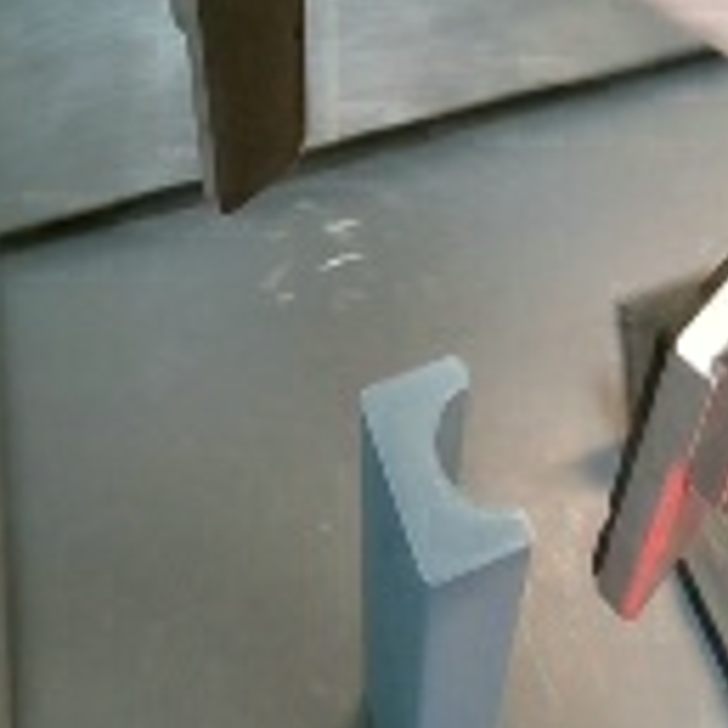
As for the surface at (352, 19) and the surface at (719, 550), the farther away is the surface at (352, 19).
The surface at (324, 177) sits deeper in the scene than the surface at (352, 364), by 5 centimeters.
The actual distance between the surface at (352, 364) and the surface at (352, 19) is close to 11 centimeters.
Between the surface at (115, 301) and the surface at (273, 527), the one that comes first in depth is the surface at (273, 527).
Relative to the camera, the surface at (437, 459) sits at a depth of 18 centimeters.
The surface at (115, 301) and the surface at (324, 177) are 9 centimeters apart.
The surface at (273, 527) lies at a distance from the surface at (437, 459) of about 12 centimeters.
